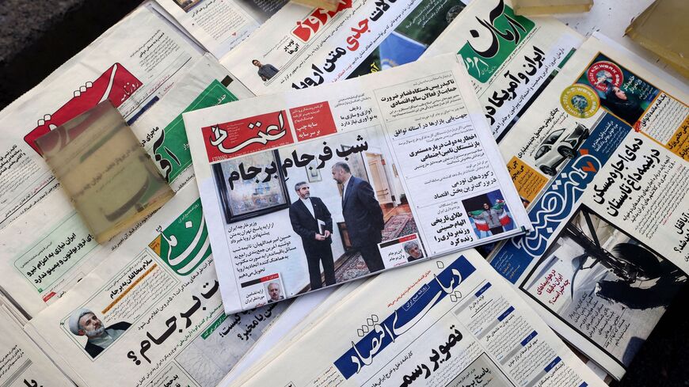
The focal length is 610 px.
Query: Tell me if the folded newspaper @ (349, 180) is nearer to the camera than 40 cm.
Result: No
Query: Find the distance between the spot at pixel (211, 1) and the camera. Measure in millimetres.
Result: 852 mm, roughly.
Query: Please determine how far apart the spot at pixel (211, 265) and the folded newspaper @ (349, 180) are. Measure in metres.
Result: Best guess: 0.210 m.
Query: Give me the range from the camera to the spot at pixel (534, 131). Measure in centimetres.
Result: It's 85.1 cm away.
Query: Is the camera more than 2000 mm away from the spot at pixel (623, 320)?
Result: No
